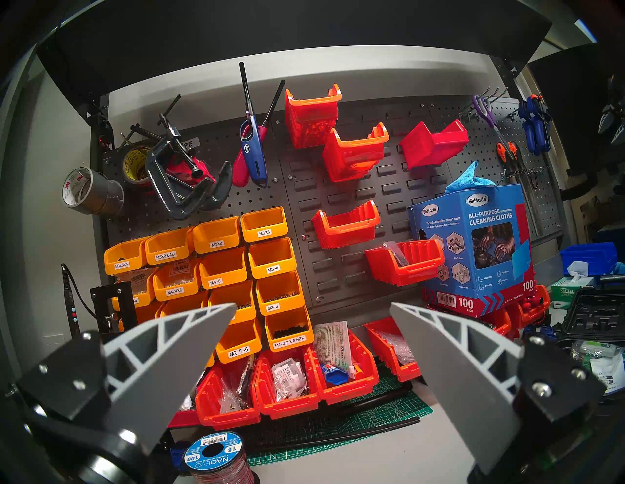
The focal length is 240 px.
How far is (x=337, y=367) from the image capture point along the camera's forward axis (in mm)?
424

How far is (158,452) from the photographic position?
36.1 cm

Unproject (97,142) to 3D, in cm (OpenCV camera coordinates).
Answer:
(-58.0, -27.1, 52.8)

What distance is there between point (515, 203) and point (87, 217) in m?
1.12

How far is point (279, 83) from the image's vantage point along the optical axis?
72.0 centimetres

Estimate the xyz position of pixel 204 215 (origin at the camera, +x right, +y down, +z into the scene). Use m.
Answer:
(-0.256, -0.065, 0.550)

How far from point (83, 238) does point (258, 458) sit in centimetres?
77.2

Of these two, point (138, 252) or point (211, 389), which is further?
point (138, 252)

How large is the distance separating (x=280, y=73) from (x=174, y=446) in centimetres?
103.0

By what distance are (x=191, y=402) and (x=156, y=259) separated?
0.28 m

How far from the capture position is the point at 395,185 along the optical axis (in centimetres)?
60.6

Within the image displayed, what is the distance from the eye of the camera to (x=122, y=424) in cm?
5.0

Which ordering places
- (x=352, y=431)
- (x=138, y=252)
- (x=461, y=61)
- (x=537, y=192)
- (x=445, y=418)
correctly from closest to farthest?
(x=445, y=418) → (x=352, y=431) → (x=138, y=252) → (x=537, y=192) → (x=461, y=61)

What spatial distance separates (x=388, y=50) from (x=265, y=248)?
86.6 centimetres

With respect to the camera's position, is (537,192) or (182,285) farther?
(537,192)

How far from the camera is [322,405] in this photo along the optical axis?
0.49m

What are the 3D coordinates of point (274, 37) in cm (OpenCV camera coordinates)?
(-9.6, -53.1, 53.7)

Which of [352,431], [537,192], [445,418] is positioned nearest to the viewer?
[445,418]

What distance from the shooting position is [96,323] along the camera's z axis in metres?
0.61

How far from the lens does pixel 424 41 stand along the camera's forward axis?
625 millimetres

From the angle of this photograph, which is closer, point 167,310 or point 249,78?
point 167,310

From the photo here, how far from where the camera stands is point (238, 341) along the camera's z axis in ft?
1.53

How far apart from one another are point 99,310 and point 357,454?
1.749 feet
